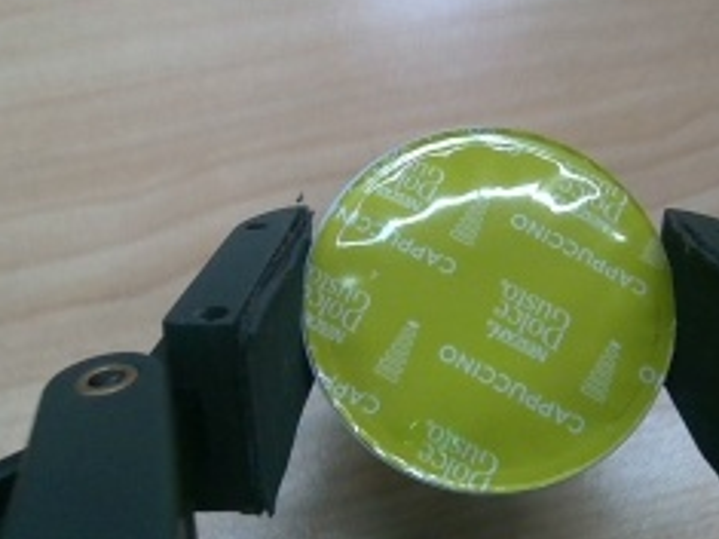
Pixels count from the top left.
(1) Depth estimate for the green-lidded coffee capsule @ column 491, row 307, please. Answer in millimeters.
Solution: around 84 mm
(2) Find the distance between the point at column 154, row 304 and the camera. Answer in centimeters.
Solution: around 15.0 cm
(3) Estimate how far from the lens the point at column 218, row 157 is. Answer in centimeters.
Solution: around 17.1 cm
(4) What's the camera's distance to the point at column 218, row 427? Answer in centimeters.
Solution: around 7.5 cm
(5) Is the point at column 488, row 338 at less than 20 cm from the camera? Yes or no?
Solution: yes
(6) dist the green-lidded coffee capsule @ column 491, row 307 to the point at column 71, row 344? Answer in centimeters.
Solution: around 9.9 cm
